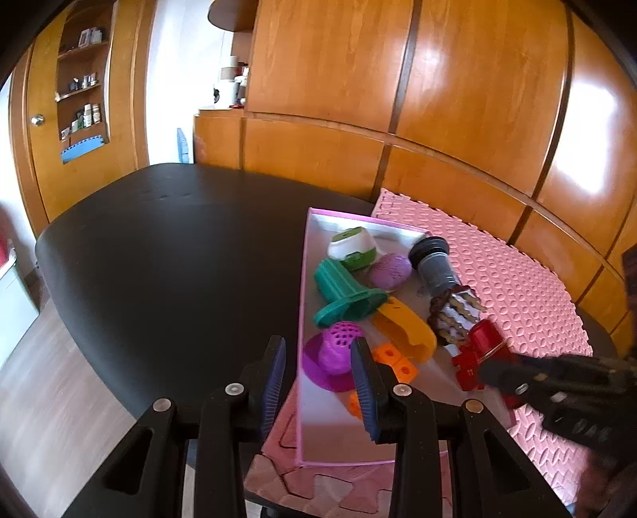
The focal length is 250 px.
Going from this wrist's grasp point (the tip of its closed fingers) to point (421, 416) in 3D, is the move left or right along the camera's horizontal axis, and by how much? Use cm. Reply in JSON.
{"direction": "right", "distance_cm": 3.3}

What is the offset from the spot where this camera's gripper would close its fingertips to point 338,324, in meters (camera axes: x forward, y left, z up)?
(0.046, -0.016, 0.001)

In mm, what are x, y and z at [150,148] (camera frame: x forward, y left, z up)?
(1298, 1221, 950)

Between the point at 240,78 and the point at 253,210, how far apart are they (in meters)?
0.553

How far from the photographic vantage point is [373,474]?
129 mm

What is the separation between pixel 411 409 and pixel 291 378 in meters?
0.138

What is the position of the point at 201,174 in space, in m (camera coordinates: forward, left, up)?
(0.571, 0.315, 0.281)

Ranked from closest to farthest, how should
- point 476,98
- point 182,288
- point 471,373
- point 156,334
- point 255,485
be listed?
point 255,485
point 471,373
point 156,334
point 182,288
point 476,98

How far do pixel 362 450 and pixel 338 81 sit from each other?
62.3 centimetres

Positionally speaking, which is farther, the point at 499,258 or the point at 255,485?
the point at 499,258

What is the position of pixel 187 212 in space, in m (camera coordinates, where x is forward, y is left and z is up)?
(0.408, 0.245, 0.124)

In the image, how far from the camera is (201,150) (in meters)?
0.664

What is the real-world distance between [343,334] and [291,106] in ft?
1.845

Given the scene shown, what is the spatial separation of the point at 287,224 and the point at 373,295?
236 millimetres

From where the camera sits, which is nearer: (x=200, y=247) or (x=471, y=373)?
(x=471, y=373)

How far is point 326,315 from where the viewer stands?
0.198 metres

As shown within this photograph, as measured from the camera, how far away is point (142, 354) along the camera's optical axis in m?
0.190

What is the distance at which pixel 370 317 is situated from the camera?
9.20 inches

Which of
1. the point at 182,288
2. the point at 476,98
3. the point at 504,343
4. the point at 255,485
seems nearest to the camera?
the point at 255,485

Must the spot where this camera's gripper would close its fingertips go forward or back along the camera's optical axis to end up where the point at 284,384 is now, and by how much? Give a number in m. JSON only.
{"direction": "forward", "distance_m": 0.054}

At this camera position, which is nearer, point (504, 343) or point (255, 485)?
point (255, 485)

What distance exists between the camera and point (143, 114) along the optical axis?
3.599ft

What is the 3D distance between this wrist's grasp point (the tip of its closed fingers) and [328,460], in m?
0.089

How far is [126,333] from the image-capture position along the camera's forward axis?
0.203 meters

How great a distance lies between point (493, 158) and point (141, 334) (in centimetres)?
68.5

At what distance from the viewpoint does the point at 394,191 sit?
536mm

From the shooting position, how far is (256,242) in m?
0.350
